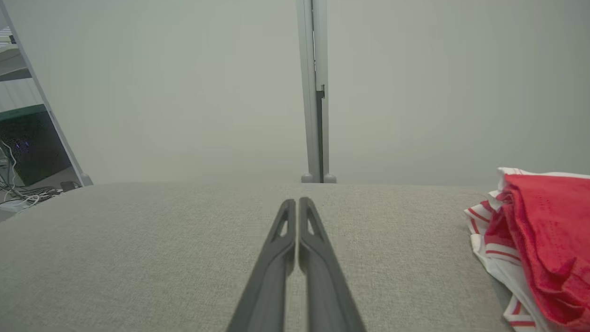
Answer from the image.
how far away is the spot at pixel column 234, row 139 from the camera in this shot

approx. 75.9 centimetres

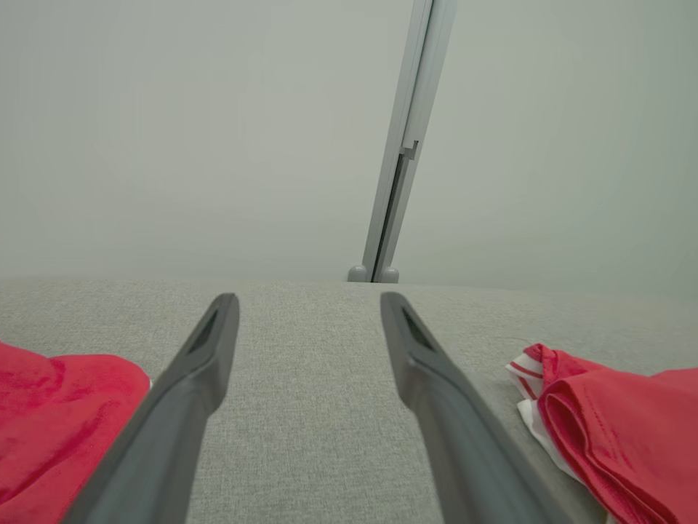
how far away is the spot at pixel column 244, row 245 from the camera in this shot

approx. 70.8 centimetres

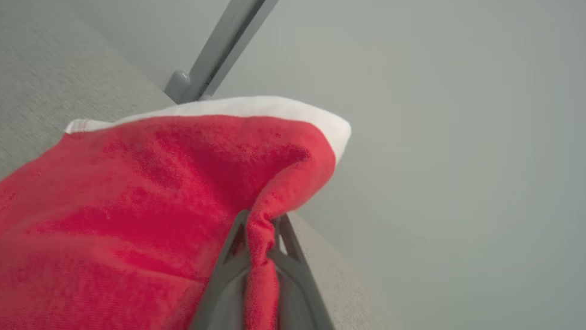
how far away is the spot at pixel column 420, row 89 from the camera in this shot

approx. 53.7 centimetres

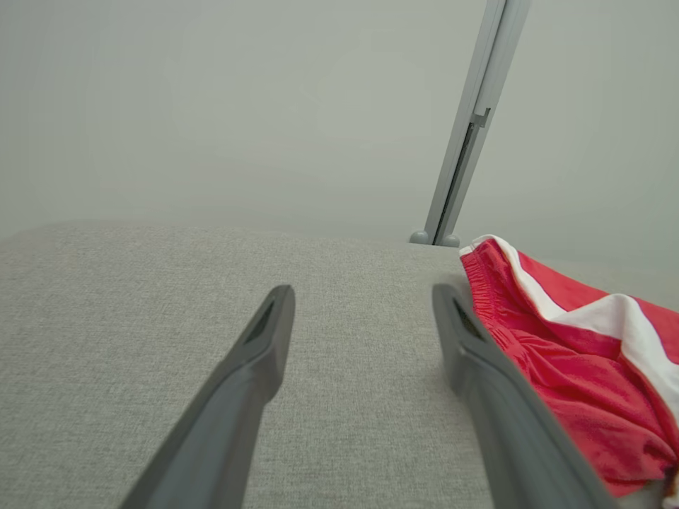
how far away is the spot at pixel column 206, row 329 from the camera in this shot

approx. 24.8 centimetres

